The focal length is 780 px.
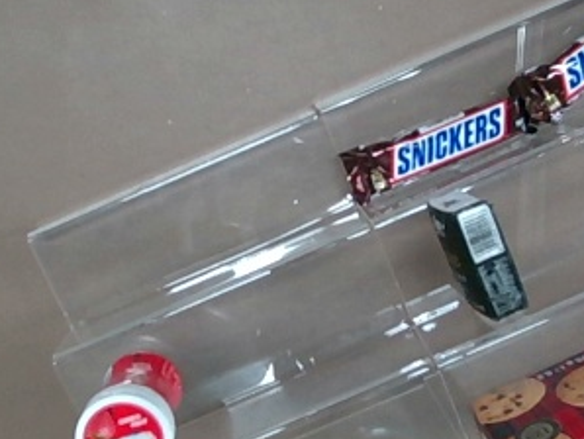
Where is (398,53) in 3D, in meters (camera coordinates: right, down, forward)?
(0.078, -0.122, 0.570)

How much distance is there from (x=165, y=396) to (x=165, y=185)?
187 mm

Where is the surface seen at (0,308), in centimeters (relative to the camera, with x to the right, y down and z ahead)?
(-21.6, 6.6, 58.0)

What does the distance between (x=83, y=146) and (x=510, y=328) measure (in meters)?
0.324

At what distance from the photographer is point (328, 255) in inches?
23.09

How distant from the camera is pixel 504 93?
0.557 m

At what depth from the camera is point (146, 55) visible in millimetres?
562

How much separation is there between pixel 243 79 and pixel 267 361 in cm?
21.3

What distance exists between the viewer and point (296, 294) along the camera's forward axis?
590 mm

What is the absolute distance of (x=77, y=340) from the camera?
56.8cm

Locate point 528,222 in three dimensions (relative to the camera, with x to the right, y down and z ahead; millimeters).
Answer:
(181, 2, 593)

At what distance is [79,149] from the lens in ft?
1.860

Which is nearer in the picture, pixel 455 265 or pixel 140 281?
pixel 455 265

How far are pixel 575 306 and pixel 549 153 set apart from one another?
0.164 meters

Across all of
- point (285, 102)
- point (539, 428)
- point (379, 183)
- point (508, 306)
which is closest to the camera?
point (539, 428)

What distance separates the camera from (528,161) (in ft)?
1.897

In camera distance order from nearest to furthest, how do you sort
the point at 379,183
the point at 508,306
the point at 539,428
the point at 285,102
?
the point at 539,428
the point at 508,306
the point at 379,183
the point at 285,102

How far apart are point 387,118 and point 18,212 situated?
279mm

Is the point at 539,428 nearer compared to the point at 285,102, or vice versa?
the point at 539,428

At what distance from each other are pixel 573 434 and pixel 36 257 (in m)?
0.388

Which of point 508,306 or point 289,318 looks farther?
point 289,318

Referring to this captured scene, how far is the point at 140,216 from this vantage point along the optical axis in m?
0.572

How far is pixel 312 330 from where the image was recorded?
593 mm
